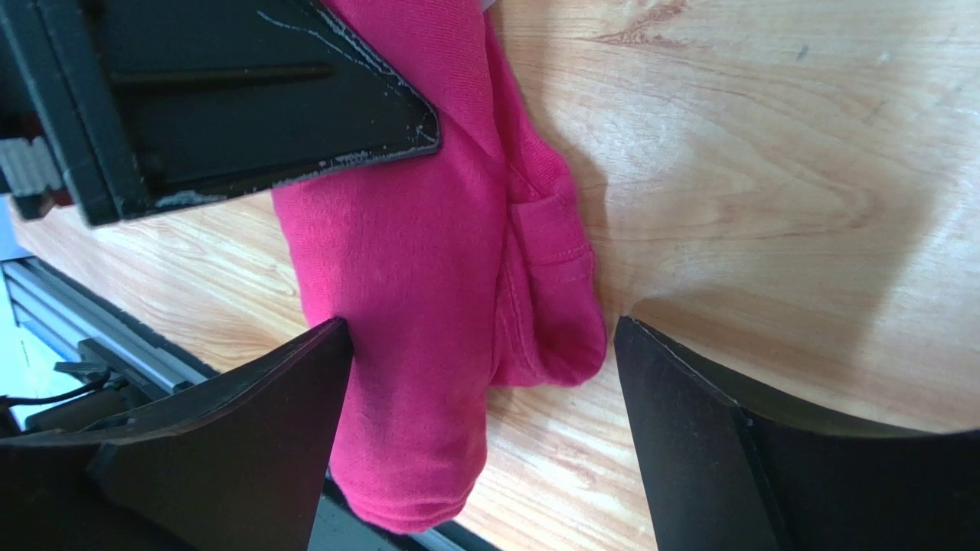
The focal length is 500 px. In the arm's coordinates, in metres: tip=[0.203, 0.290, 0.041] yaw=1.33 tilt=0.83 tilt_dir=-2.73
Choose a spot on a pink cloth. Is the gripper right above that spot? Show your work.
Pink cloth: pixel (440, 249)
Spot straight below the gripper: (487, 327)
Gap right in the image ≈ -0.009 m
Gap up in the image ≈ 0.026 m
Image right, in the arm's axes = (cos(yaw), sin(yaw)) = (cos(1.33), sin(1.33)) = (0.238, 0.971)
Image up, in the arm's axes = (-sin(yaw), cos(yaw)) = (-0.971, 0.238)
Move = gap right × image right + gap up × image up = -0.009 × (0.238, 0.971) + 0.026 × (-0.971, 0.238) = (-0.027, -0.003) m
Target = tip + move = (0.203, 0.290) + (-0.027, -0.003) = (0.176, 0.287) m
Distance to move = √((-0.027)² + (-0.003)²) = 0.027 m
Lined up (within 0.02 m)? 0.027 ≥ 0.02, so no
